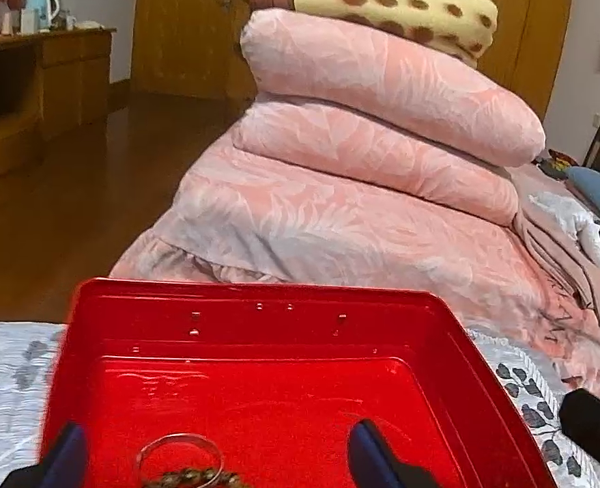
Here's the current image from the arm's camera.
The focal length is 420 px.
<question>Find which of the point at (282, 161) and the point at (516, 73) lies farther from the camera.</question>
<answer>point at (516, 73)</answer>
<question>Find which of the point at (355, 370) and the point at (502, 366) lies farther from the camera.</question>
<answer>point at (502, 366)</answer>
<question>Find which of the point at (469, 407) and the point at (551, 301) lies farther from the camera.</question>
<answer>point at (551, 301)</answer>
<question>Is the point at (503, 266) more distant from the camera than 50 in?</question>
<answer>no</answer>
